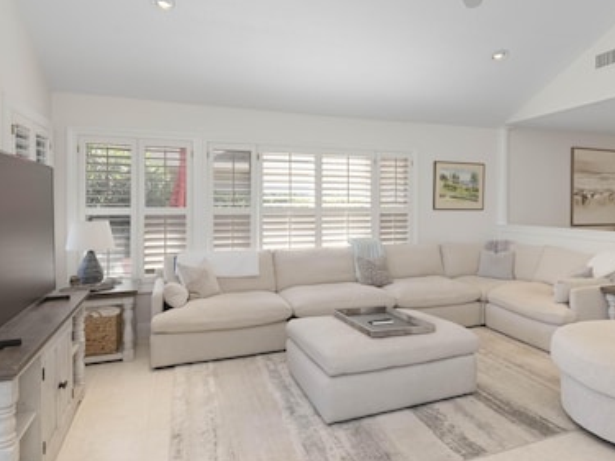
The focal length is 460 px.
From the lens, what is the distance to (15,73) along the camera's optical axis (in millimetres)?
3644

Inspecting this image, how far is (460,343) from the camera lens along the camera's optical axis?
3042 millimetres

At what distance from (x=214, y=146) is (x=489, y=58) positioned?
300 centimetres

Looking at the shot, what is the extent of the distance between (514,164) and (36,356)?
5.57m

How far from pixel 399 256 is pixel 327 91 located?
205 cm

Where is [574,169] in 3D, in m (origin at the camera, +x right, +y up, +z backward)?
(3.86, 0.88, -6.07)

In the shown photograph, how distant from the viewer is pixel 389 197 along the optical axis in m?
5.67

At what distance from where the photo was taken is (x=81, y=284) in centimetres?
439

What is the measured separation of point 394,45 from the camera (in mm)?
4111

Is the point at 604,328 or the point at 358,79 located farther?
the point at 358,79

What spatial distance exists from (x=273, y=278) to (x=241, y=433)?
2.22 metres

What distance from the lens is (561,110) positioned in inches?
186

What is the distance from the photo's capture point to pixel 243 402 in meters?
3.27

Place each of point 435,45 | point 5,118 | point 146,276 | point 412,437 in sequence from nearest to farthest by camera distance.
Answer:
point 412,437
point 5,118
point 435,45
point 146,276

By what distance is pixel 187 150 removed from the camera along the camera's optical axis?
16.5ft

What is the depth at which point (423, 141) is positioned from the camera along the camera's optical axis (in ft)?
18.9

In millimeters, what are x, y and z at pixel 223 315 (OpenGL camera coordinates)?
(-658, -707, -4081)

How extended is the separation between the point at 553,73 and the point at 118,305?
492 centimetres

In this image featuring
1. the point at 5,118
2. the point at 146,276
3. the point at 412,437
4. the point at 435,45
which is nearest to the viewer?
the point at 412,437

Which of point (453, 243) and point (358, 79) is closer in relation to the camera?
point (358, 79)

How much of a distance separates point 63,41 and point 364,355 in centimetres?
341

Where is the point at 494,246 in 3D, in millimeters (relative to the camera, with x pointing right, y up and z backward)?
(2354, -204, -5465)

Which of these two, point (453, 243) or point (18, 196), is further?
point (453, 243)
